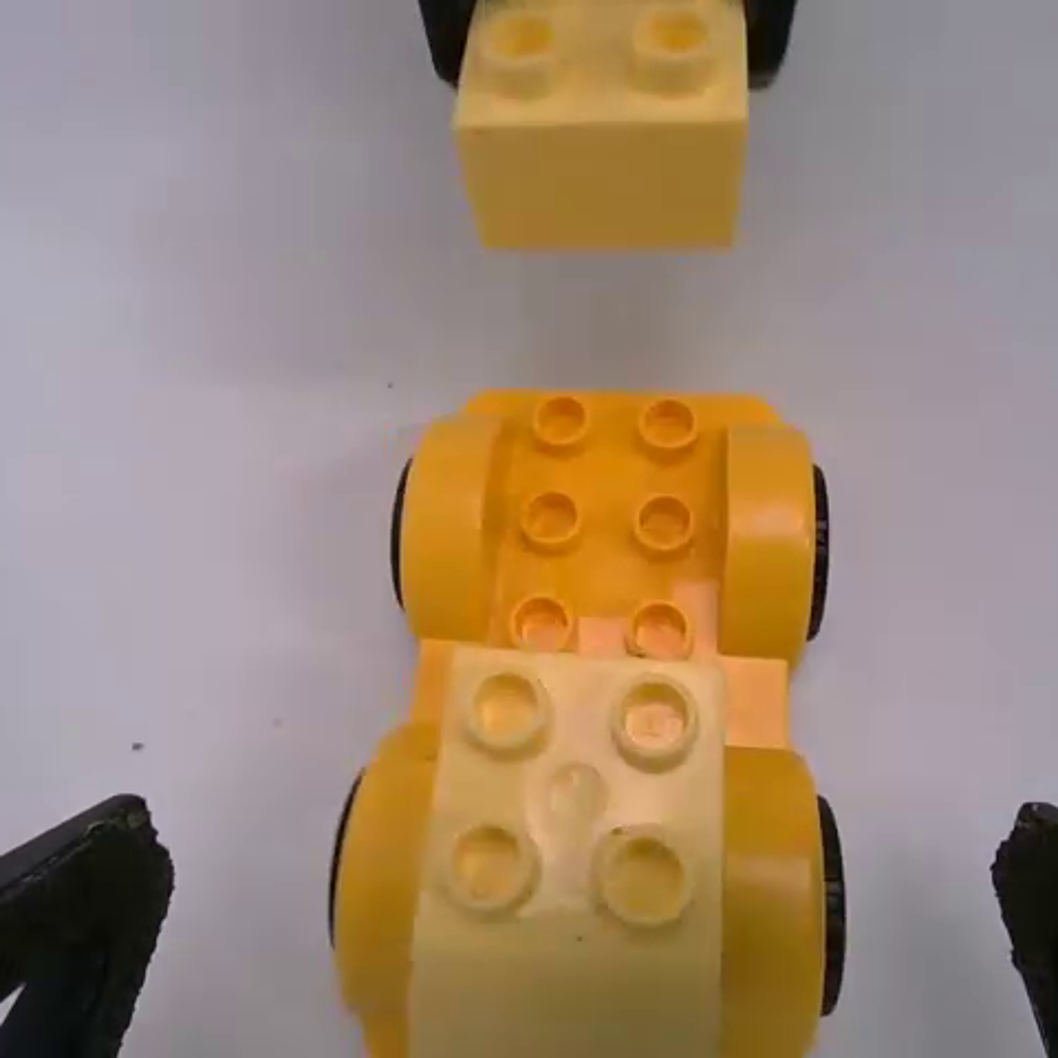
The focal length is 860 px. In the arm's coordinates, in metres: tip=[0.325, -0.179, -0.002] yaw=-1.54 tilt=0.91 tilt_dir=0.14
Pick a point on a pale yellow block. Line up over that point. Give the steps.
Pale yellow block: pixel (571, 970)
Going straight down, the gripper lands at: (578, 849)
Error right in the picture ≈ 0.001 m
Error up in the picture ≈ -0.012 m
Picture right, in the arm's axes = (cos(yaw), sin(yaw)) = (cos(-1.54), sin(-1.54)) = (0.031, -1.000)
Picture up, in the arm's axes = (-sin(yaw), cos(yaw)) = (1.000, 0.031)
Move = error right · picture right + error up · picture up = 0.001 · (0.031, -1.000) + (-0.012) · (1.000, 0.031) = (-0.012, -0.001) m
Goal = tip + move = (0.325, -0.179) + (-0.012, -0.001) = (0.313, -0.180) m
Length of the move = √((-0.012)² + (-0.001)²) = 0.012 m
Lined up before the move (within 0.02 m)? 0.012 < 0.02, so yes
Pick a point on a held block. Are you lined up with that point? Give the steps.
Held block: pixel (602, 179)
Going straight down, the gripper lands at: (578, 849)
Error right in the picture ≈ 0.008 m
Error up in the picture ≈ 0.068 m
Picture right, in the arm's axes = (cos(yaw), sin(yaw)) = (cos(-1.54), sin(-1.54)) = (0.031, -1.000)
Picture up, in the arm's axes = (-sin(yaw), cos(yaw)) = (1.000, 0.031)
Move = error right · picture right + error up · picture up = 0.008 · (0.031, -1.000) + 0.068 · (1.000, 0.031) = (0.068, -0.006) m
Goal = tip + move = (0.325, -0.179) + (0.068, -0.006) = (0.393, -0.185) m
Length of the move = √(0.068² + (-0.006)²) = 0.068 m
Lined up (within 0.02 m)? 0.068 ≥ 0.02, so no
